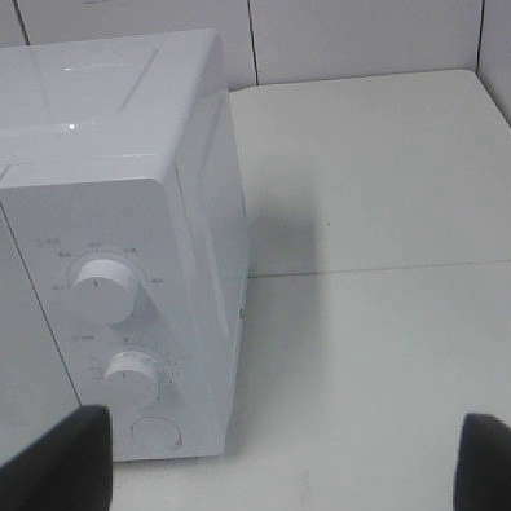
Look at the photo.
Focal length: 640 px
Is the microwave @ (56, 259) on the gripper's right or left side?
left
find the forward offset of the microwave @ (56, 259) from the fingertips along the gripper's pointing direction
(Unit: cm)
25.9
